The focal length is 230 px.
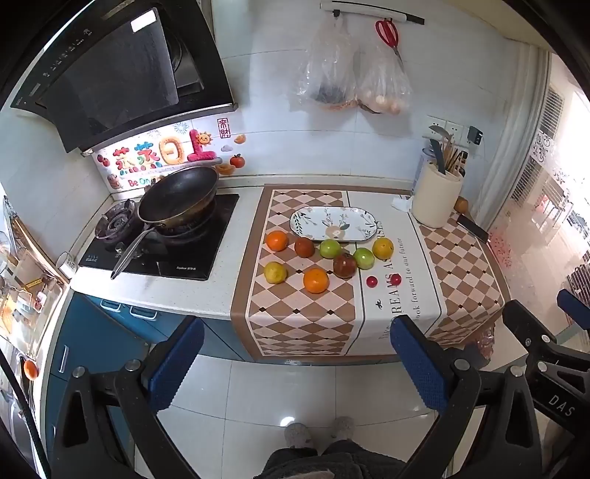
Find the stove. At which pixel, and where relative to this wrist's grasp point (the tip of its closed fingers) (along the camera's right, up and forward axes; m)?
(162, 240), offset (-0.486, 0.071, 0.583)

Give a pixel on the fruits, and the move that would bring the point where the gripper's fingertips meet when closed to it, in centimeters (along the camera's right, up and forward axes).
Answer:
(330,248), offset (9.2, 3.9, 48.3)

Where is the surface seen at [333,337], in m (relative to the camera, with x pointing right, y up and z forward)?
(0.101, -0.241, 0.588)

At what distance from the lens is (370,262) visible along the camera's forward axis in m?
0.593

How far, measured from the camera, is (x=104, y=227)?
2.465 ft

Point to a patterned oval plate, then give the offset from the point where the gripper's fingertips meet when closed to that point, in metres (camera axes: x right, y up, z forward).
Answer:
(333,224), offset (0.122, 0.119, 0.597)

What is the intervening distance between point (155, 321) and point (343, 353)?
69.2cm

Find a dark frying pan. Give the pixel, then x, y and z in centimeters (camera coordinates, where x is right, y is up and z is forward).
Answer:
[179,196], at (-44.4, 20.1, 75.5)

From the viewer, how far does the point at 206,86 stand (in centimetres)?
50.6

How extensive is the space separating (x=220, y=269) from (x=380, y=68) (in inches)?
30.09

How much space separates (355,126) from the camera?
69.7cm

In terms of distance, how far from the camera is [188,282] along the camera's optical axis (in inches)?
23.80

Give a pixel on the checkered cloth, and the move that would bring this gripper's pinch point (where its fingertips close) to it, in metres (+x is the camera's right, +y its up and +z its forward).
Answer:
(295, 316), offset (-0.003, -0.127, 0.402)

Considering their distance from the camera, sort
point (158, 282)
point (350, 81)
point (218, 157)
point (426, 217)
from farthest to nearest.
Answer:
1. point (218, 157)
2. point (426, 217)
3. point (158, 282)
4. point (350, 81)

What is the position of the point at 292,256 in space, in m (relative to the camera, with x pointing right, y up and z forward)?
(-0.012, -0.018, 0.655)

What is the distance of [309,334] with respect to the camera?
57.7 centimetres

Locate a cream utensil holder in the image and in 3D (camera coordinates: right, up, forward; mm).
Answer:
(436, 199), at (467, 170, 637)

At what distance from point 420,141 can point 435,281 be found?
1.737ft

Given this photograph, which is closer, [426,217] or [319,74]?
[319,74]

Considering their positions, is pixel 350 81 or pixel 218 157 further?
pixel 218 157

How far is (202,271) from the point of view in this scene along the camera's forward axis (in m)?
0.623

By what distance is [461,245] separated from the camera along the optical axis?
657 millimetres

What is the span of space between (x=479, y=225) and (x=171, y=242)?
4.178ft
